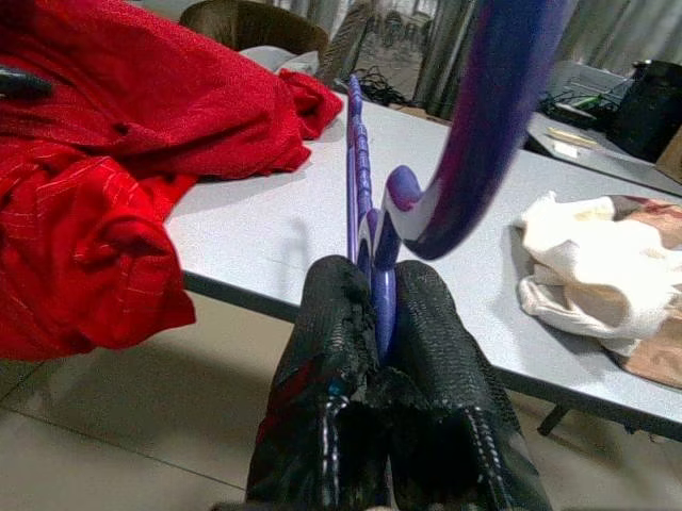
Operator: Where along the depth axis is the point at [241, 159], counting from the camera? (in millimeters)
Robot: 398
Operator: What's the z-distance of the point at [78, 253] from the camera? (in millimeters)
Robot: 253
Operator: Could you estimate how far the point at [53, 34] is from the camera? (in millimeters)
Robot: 325
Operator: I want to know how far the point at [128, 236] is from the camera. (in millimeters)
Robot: 248
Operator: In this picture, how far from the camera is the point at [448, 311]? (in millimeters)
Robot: 73
